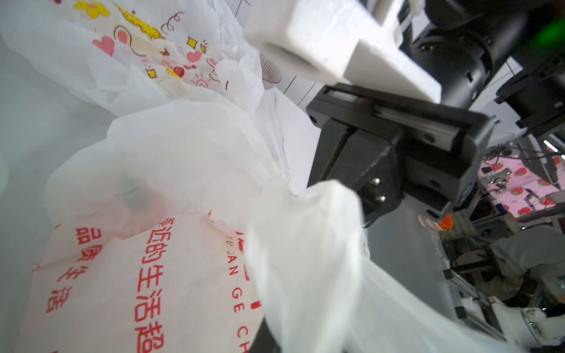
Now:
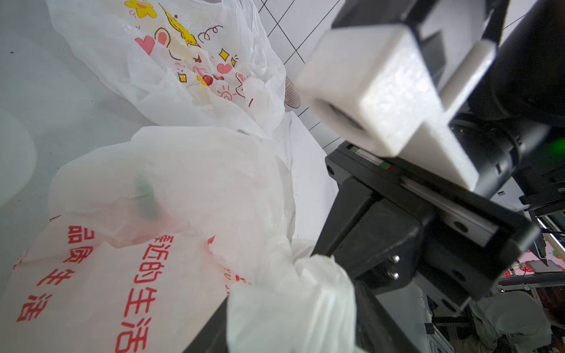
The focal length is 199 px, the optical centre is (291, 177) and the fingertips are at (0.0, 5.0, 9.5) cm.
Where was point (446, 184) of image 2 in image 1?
[410, 101]
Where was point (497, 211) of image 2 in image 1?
[454, 113]
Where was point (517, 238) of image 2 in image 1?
[473, 133]
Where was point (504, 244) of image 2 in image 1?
[463, 142]
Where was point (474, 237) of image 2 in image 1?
[440, 144]
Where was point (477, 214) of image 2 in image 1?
[440, 123]
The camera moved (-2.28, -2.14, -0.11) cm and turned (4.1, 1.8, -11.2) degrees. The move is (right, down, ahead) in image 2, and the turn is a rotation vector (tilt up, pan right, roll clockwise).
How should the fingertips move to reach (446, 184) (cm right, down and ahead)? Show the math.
Match in image 1: (410, 101)
Lens distortion: small, but non-square pixels can throw off triangulation
Estimated depth ≈ 9.8 cm
Right of the camera = (x - centre x) · depth / focal length = (446 - 291) · 9.8 / 199 = 7.6 cm
Down from the camera = (y - centre y) · depth / focal length = (184 - 177) · 9.8 / 199 = 0.3 cm
Offset = (right, down, depth) - fingertips = (7.6, 0.3, 9.8) - (0.0, 5.0, 9.5) = (7.6, -4.7, 0.3) cm
If I closed now, would that point be between the fingertips? no
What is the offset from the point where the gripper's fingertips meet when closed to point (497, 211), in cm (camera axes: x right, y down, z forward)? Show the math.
Match in image 1: (454, 113)
Lens distortion: small, but non-square pixels can throw off triangulation
Estimated depth ≈ 8.6 cm
Right of the camera = (x - centre x) · depth / focal length = (497 - 291) · 8.6 / 199 = 8.9 cm
Down from the camera = (y - centre y) · depth / focal length = (211 - 177) · 8.6 / 199 = 1.5 cm
Offset = (right, down, depth) - fingertips = (8.9, 1.5, 8.6) - (0.0, 5.0, 9.5) = (8.9, -3.5, -0.9) cm
If I closed now, would that point be between the fingertips? no
